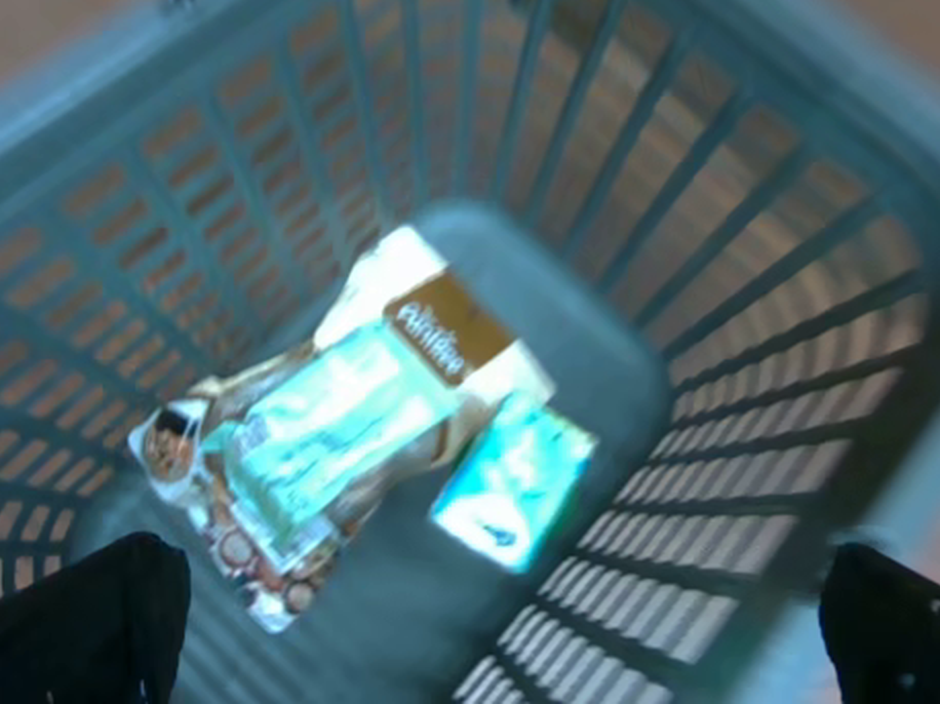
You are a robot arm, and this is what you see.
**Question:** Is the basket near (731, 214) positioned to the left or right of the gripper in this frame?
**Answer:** In the photo, the basket near (731, 214) is found to the right of the gripper.

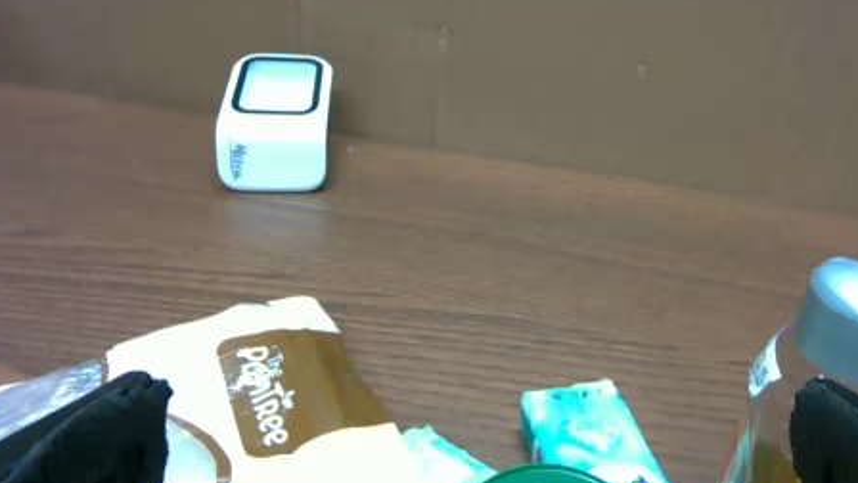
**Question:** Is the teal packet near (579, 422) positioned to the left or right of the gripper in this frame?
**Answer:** In the photo, the teal packet near (579, 422) is found to the right of the gripper.

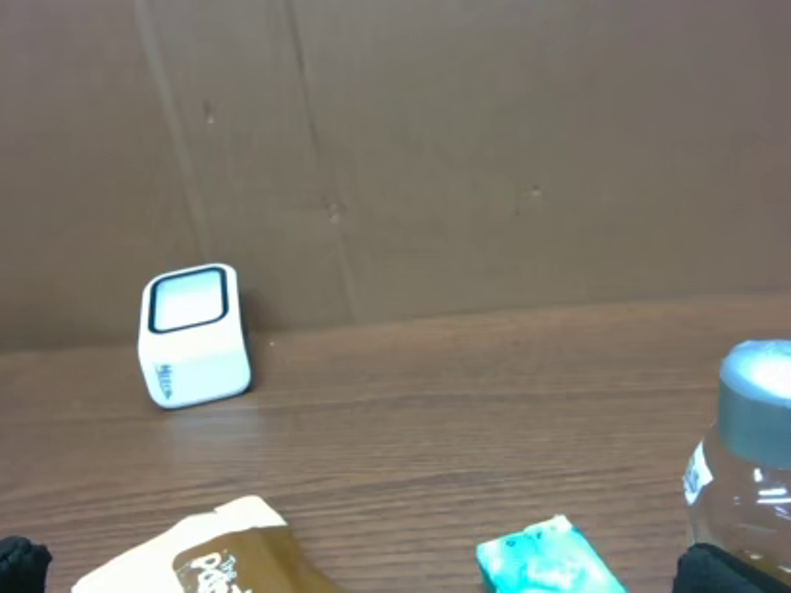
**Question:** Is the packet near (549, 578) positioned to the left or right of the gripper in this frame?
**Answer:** In the photo, the packet near (549, 578) is found to the right of the gripper.

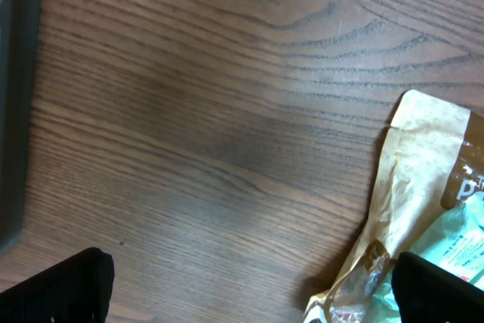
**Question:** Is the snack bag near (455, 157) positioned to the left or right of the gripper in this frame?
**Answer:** In the photo, the snack bag near (455, 157) is found to the right of the gripper.

